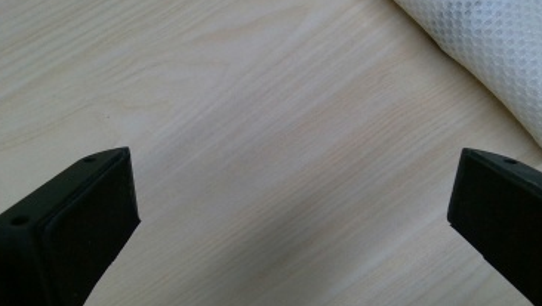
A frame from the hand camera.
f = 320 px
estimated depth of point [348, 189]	15.9 cm.
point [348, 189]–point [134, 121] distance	11.7 cm.
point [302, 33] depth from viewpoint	18.0 cm.
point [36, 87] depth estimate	17.6 cm.
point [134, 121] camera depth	17.0 cm.
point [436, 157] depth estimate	16.1 cm.
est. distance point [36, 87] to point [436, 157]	21.7 cm.
